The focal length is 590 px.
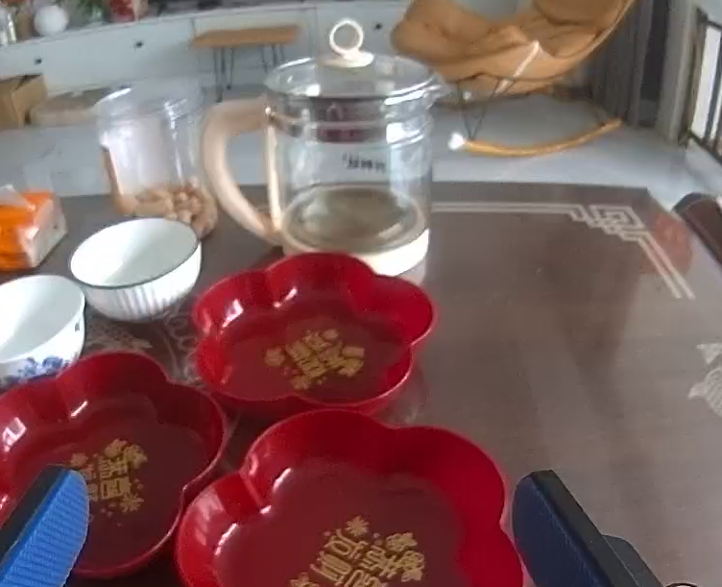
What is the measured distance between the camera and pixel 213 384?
0.38 meters

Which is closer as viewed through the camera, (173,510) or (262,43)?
(173,510)

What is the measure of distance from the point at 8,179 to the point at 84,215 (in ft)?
6.12

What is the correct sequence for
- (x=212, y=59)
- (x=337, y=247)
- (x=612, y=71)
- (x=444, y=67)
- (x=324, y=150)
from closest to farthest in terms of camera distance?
(x=324, y=150)
(x=337, y=247)
(x=444, y=67)
(x=612, y=71)
(x=212, y=59)

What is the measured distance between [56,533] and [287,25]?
112.05 inches

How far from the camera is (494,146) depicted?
6.419ft

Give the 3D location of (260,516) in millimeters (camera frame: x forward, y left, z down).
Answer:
(324, 56, 129)

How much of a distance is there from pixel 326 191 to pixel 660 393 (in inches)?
12.80

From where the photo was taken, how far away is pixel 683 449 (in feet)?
1.21

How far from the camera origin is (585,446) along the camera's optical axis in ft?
1.24

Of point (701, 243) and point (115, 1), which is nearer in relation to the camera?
point (701, 243)

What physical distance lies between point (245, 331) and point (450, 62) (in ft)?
5.47

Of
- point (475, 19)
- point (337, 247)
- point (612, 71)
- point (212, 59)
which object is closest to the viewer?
point (337, 247)

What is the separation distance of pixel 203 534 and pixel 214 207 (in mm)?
391

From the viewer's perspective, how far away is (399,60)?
1.633 ft

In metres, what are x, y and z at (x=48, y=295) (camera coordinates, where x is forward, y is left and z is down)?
(0.442, 0.257, 0.000)

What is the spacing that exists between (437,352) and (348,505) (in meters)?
0.16

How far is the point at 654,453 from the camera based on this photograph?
0.37m

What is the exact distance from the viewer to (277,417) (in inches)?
15.07

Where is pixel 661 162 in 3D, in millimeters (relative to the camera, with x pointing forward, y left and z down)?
(2038, -1167, -501)

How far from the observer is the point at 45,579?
82 mm

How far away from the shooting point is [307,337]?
1.512 ft

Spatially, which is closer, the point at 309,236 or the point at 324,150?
the point at 324,150
